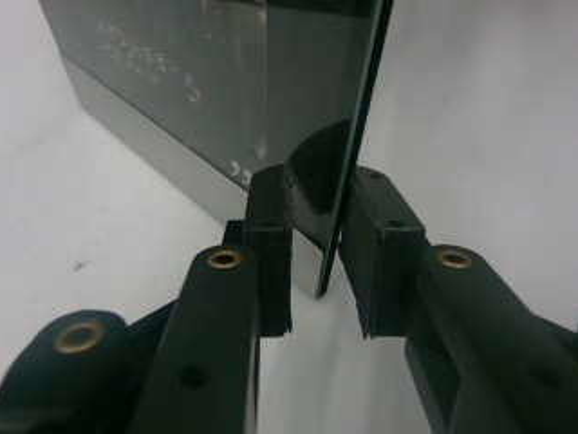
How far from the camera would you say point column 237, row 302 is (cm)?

6.5 centimetres.

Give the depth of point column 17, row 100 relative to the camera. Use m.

0.210 metres.

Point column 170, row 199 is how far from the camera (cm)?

16.4 centimetres.

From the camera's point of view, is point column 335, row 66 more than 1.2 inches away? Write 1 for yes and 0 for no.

1

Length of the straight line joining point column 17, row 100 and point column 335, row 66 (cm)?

20.7 centimetres.

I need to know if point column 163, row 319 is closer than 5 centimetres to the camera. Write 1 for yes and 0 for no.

0

